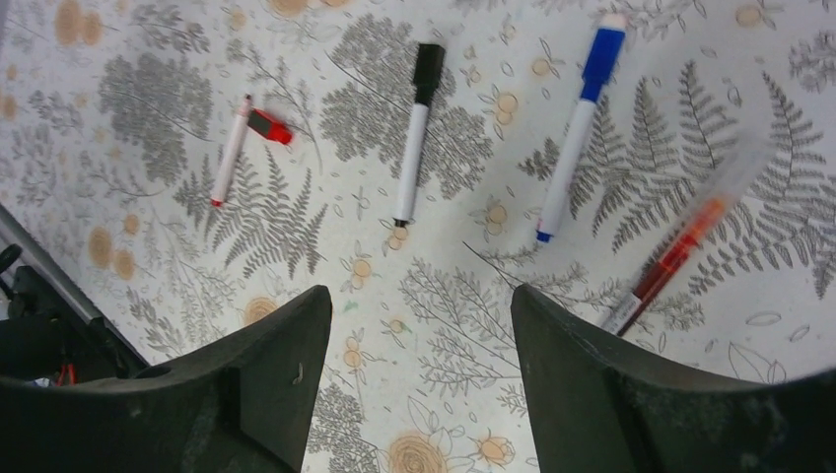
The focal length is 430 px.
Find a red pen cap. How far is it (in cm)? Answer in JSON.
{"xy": [268, 127], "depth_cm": 28.6}
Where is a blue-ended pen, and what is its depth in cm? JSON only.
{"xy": [607, 41], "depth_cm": 19.5}
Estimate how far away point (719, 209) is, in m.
0.187
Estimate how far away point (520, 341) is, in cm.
13.5
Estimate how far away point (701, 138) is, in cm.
19.1
